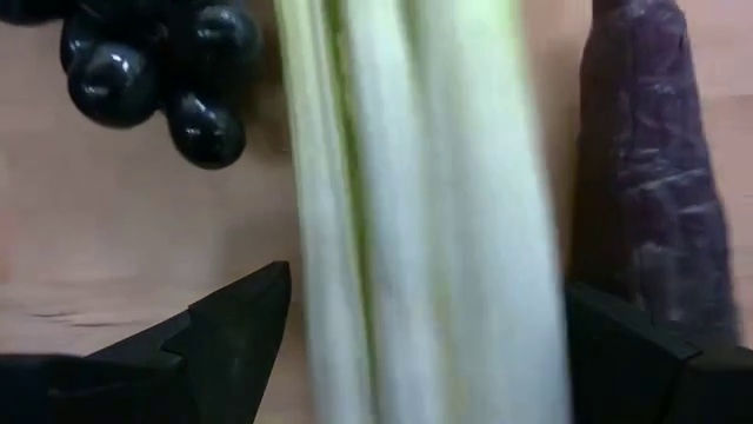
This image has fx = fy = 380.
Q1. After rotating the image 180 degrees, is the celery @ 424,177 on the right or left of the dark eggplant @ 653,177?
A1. right

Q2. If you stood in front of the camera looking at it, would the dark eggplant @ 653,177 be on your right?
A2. no

